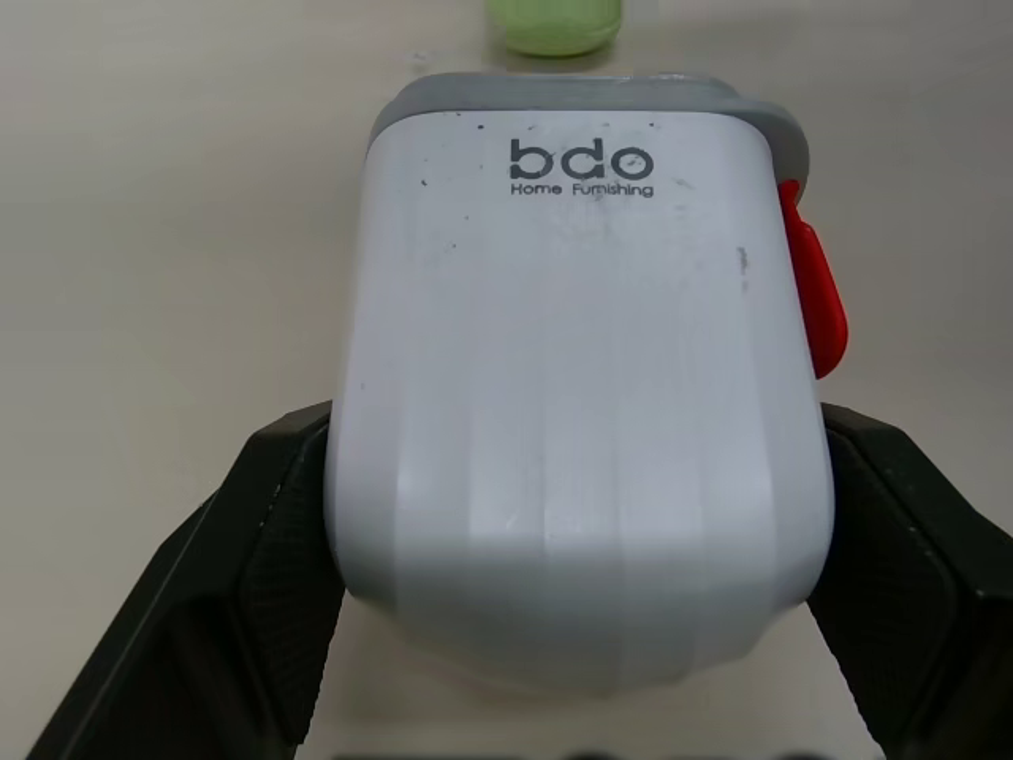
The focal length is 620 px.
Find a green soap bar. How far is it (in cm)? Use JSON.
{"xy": [540, 27], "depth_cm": 19.4}
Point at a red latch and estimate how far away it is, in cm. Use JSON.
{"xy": [825, 317], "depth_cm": 9.0}
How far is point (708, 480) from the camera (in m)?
0.07
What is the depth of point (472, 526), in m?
0.07
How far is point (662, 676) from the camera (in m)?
0.07
